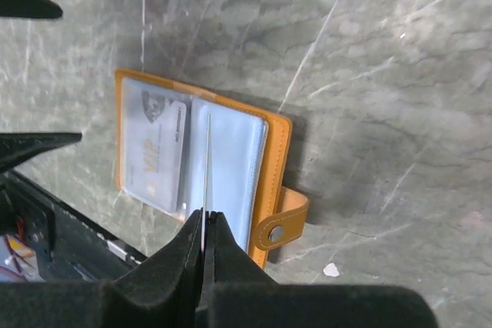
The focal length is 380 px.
Give me the fingertip distance to the thin card located at 205,172. In centimeters, please. approx. 9.9 cm
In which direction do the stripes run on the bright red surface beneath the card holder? The surface beneath the card holder is not bright red and striped, but grey with a marble-like pattern of pale veins.
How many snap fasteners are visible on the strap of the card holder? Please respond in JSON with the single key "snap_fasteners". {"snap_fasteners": 1}
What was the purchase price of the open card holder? The purchase price of the card holder cannot be determined from the photo.
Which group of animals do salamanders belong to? Salamanders are amphibians.
